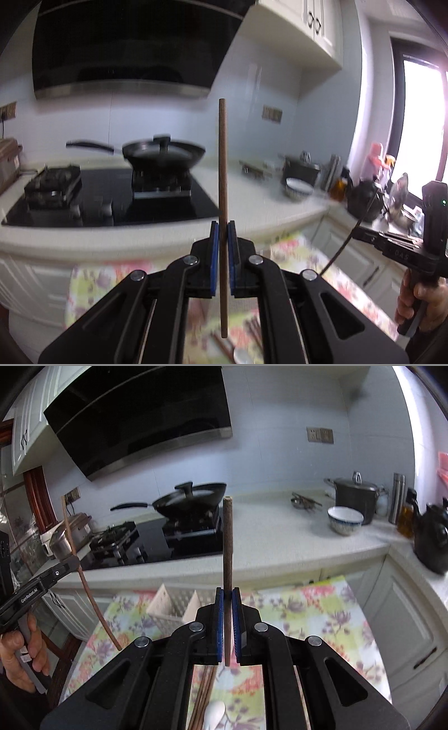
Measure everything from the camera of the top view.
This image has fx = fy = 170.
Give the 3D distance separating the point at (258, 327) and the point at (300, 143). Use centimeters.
Looks like 117.4 cm.
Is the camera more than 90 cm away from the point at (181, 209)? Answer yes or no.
No
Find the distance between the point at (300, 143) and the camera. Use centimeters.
About 115.1 cm.
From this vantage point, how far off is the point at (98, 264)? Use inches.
The point at (98, 264) sits about 13.3 in away.
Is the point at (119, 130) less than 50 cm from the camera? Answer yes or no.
No
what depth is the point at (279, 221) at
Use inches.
I'd estimate 21.8 in.
